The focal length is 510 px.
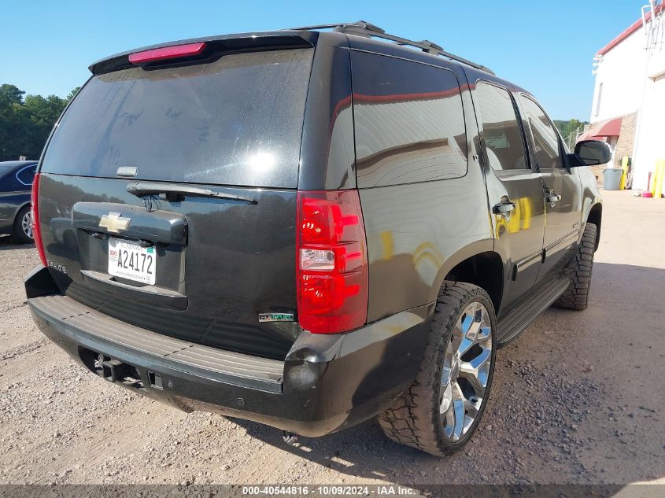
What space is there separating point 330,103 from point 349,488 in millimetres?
1693

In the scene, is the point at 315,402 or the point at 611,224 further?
the point at 611,224

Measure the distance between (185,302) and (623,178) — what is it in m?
24.3

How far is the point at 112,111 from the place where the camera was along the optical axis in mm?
2436

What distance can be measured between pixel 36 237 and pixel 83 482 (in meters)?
1.27

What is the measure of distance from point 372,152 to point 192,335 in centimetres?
106

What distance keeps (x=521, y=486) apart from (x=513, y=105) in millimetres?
2356

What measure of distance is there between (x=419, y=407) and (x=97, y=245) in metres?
1.63

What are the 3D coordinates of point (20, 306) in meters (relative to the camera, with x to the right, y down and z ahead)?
(-3.03, 0.56, 4.94)

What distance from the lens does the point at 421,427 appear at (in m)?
2.29

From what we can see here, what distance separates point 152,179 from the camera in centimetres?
210

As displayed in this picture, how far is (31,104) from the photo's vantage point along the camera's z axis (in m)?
59.9

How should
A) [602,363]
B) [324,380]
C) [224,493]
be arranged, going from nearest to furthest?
[324,380] → [224,493] → [602,363]

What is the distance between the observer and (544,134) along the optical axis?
3932 millimetres

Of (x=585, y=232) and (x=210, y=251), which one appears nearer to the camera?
(x=210, y=251)

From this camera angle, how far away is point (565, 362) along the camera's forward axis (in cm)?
370

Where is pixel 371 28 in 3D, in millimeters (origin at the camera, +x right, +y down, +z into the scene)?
(191, -1070, 2475)

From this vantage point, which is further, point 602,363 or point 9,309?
point 9,309

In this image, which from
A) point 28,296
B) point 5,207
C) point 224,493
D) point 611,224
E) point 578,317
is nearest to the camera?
point 224,493

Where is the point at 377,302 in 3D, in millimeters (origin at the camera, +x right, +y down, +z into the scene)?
(170, 202, 1926)

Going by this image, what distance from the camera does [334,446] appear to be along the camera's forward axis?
2650 mm

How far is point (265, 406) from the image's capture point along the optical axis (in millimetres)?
1860

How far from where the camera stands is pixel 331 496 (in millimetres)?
2264
